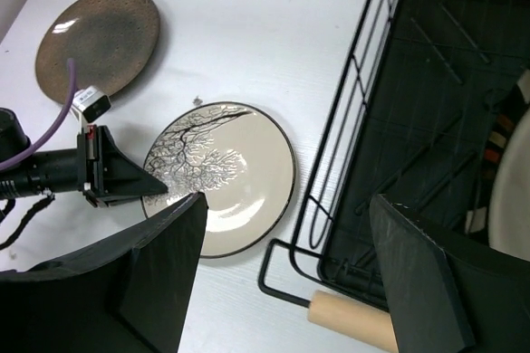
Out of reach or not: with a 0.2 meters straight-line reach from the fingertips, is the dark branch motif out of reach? Yep.
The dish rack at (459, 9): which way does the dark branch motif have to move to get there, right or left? Right.
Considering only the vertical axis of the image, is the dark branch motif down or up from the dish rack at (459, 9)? Down.
